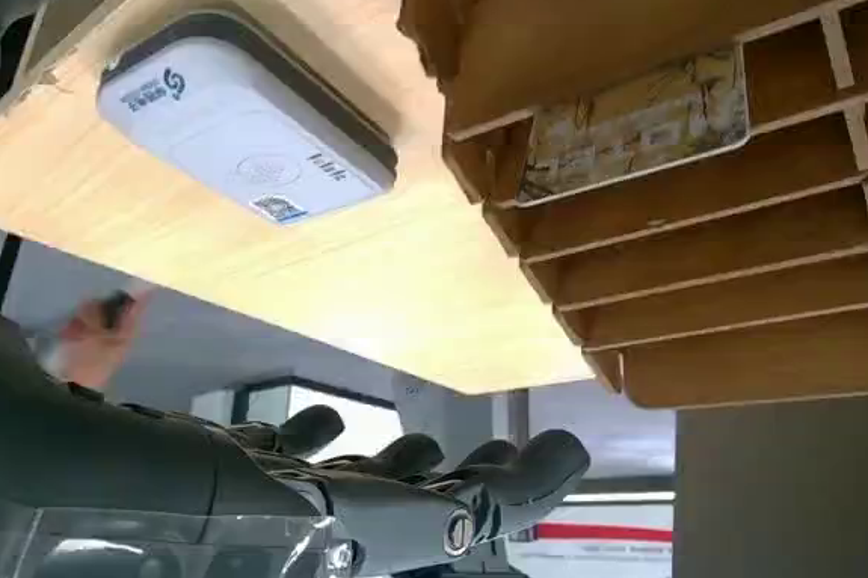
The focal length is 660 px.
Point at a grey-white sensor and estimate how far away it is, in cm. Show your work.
Location: (245, 122)
Edge pixels: (130, 47), (379, 194)
Span in the image = sqrt((379 - 130)^2 + (194 - 47)^2) = 289 px
Actual span ≈ 12.6 cm
Depth = focal length * actual span / span in the image = 660 * 12.6 / 289 = 28.8 cm
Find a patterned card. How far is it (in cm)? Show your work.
Location: (636, 122)
Edge pixels: (526, 155), (745, 94)
Span in the image = sqrt((745 - 526)^2 + (155 - 94)^2) = 227 px
Actual span ≈ 5.3 cm
Depth = focal length * actual span / span in the image = 660 * 5.3 / 227 = 15.4 cm
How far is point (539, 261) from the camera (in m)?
0.226
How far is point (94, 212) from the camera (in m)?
0.407
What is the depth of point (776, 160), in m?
0.187
